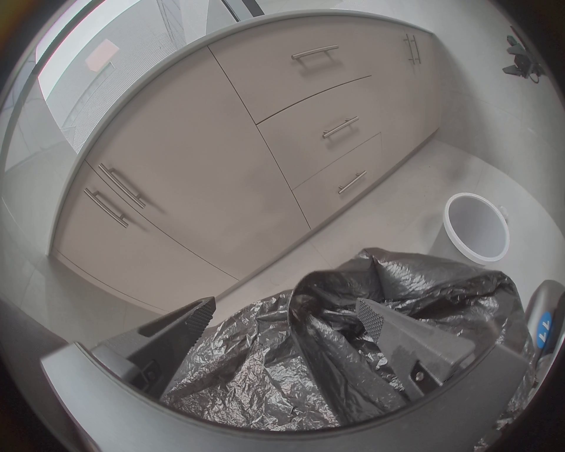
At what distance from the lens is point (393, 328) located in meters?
0.054

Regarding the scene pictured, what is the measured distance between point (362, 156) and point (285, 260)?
574 millimetres

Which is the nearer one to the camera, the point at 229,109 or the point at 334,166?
the point at 229,109

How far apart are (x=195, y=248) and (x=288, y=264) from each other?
16.85 inches

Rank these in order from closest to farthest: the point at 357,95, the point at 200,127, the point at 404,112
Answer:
the point at 200,127
the point at 357,95
the point at 404,112

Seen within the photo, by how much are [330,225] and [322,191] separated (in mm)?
261

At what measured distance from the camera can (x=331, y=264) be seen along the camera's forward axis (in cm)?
63.2

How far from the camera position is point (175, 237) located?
1.279 ft

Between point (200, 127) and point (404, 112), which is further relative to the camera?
point (404, 112)

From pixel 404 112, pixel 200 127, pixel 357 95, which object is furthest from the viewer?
pixel 404 112

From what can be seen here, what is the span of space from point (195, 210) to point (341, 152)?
19.56 inches

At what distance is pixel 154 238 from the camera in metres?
0.360

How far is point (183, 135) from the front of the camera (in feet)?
0.881

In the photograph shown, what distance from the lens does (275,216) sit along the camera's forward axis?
1.689 feet

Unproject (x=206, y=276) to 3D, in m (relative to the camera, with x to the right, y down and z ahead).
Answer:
(-0.290, 0.186, 0.526)

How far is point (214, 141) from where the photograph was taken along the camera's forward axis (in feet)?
1.008

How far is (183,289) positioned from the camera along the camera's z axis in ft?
1.675

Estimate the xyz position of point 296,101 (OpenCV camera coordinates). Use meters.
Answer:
(0.035, -0.321, 0.324)

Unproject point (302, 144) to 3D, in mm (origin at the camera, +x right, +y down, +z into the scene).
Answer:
(56, -235, 403)

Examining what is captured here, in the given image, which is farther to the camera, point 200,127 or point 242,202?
point 242,202

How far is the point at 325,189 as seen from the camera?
538mm

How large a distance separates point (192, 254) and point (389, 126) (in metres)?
0.903

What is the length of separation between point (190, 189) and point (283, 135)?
277mm
